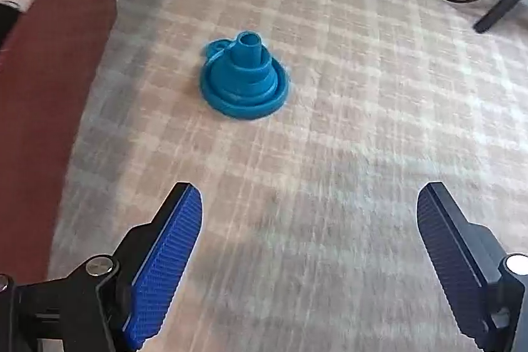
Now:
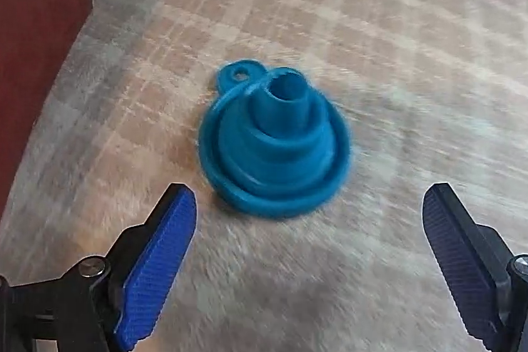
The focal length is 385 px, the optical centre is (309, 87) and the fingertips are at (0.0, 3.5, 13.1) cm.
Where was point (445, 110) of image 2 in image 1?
[347, 62]
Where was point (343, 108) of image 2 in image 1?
[282, 62]
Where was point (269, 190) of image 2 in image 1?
[244, 101]
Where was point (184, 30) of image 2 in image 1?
[181, 25]
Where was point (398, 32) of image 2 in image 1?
[316, 21]
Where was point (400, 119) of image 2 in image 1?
[317, 66]
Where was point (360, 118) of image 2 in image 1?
[293, 67]
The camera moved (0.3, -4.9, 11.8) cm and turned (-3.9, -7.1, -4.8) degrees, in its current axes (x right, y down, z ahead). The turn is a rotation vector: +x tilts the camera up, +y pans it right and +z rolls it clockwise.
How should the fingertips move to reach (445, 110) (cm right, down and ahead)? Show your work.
Match in image 1: (347, 62)
Lens distortion: small
With the camera's turn undone = (347, 62) rotated by (3.9, 7.1, 4.8) degrees = (400, 40)
Disparity in y = 40 − 110 = -70 px
Pixels from centre = 40 − 87 = -47 px
Depth = (focal length × move down − pixels from centre × move ahead) / disparity = (385 × (-4.9) − (-47) × 11.8) / (-70) = (-1886.5 − (-554.6)) / (-70) = -1331.9 / (-70) = 19.0 cm
Right of the camera ≈ 7.1 cm
Down from the camera ≈ 1.2 cm
From the fingertips = (right, down, depth) − fingertips = (7.1, 1.2, 19.0) − (0.0, 3.5, 13.1) = (7.1, -2.3, 5.9) cm
Between the fingers? no
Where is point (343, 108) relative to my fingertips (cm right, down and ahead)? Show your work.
Match in image 1: (282, 62)
Lens distortion: small
With the camera's turn undone = (282, 62) rotated by (3.9, 7.1, 4.8) degrees = (333, 35)
Disparity in y = 35 − 108 = -73 px
Pixels from centre = 35 − 87 = -52 px
Depth = (focal length × move down − pixels from centre × move ahead) / disparity = (385 × (-4.9) − (-52) × 11.8) / (-73) = (-1886.5 − (-613.6)) / (-73) = -1272.9 / (-73) = 17.4 cm
Right of the camera = (x − centre x) × depth / focal length = (343 − 309) × 17.4 / 385 = 1.5 cm
Down from the camera = (y − centre y) × depth / focal length = (108 − 87) × 17.4 / 385 = 0.9 cm
From the fingertips = (right, down, depth) − fingertips = (1.5, 0.9, 17.4) − (0.0, 3.5, 13.1) = (1.5, -2.6, 4.3) cm
Between the fingers? no
